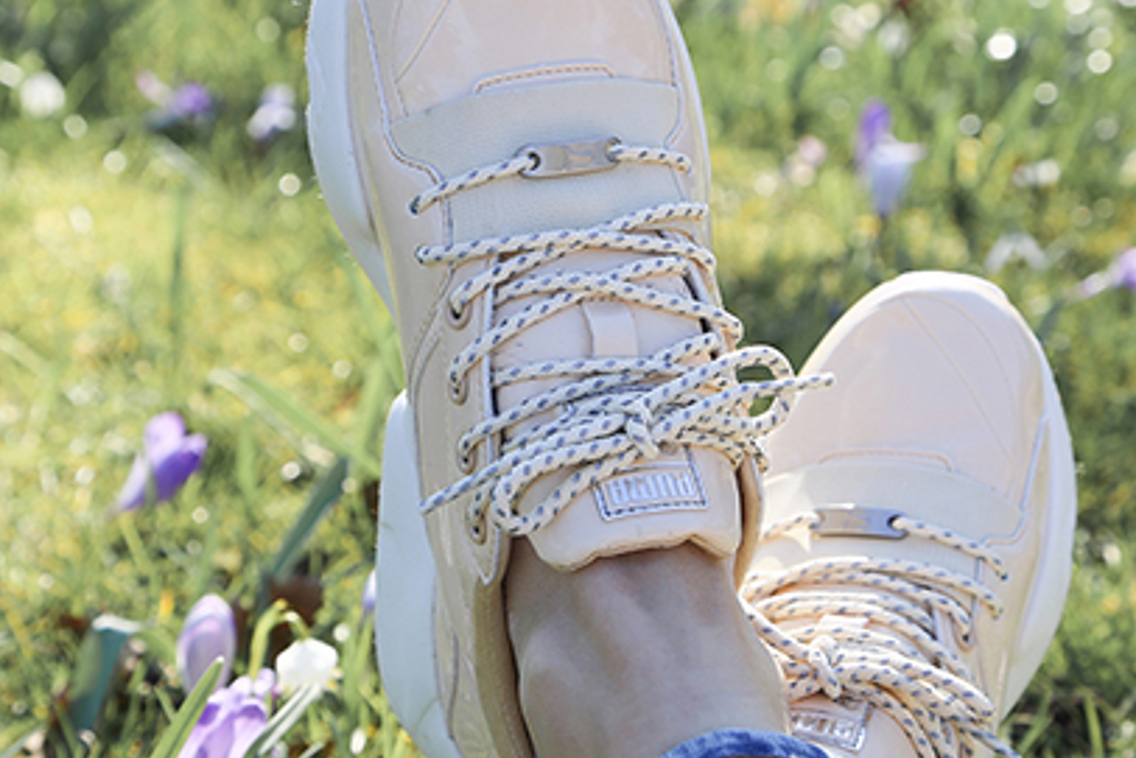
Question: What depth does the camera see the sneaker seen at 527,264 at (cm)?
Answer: 52.7 centimeters.

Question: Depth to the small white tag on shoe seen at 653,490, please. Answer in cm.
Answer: 47.4 centimeters or so.

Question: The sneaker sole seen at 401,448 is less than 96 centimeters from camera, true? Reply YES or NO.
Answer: YES

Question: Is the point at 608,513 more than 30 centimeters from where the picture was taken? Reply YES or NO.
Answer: YES

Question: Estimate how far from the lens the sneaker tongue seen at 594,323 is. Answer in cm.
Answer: Looks like 51.6 centimeters.

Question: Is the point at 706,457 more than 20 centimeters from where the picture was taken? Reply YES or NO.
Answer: YES

